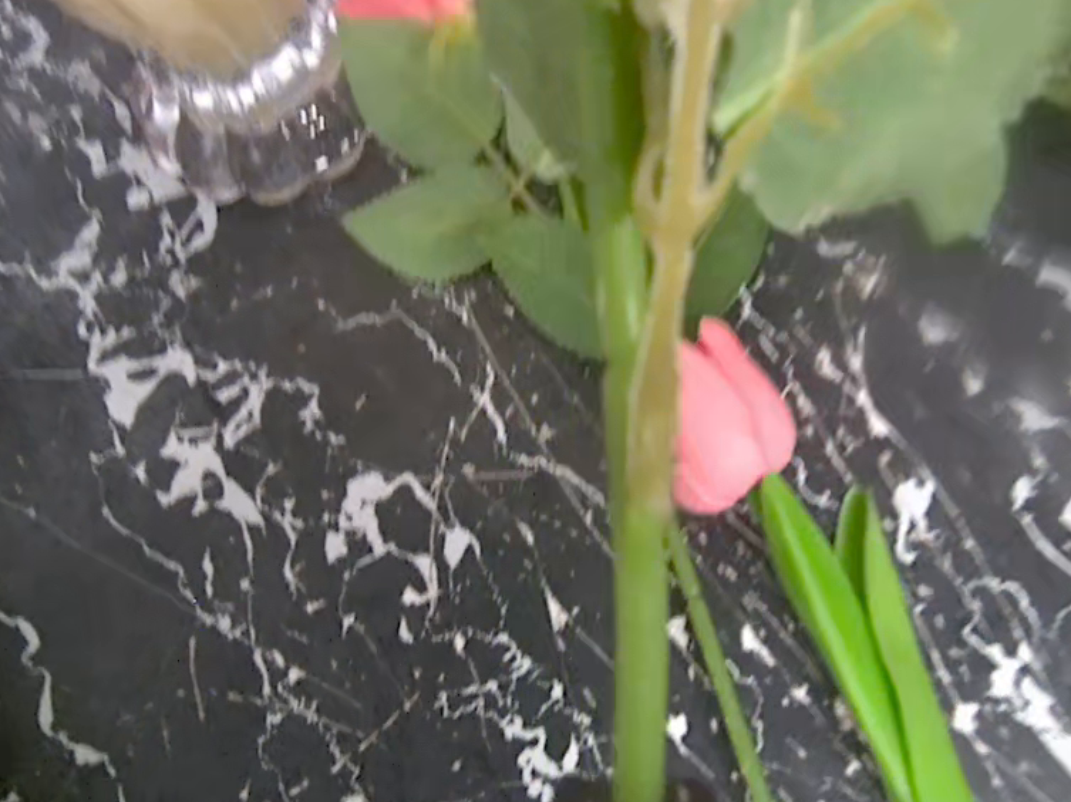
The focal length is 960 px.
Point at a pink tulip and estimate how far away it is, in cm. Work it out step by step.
Location: (733, 448)
Opposite edges: (732, 504), (739, 343)
Apparent span = sqrt((739 - 732)^2 + (504 - 343)^2) = 161 px
True span: about 3.9 cm
Distance from the camera = focal length * true span / apparent span = 960 * 3.9 / 161 = 23.3 cm
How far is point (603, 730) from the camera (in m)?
0.242
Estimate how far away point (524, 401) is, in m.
0.277
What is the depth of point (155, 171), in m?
0.318
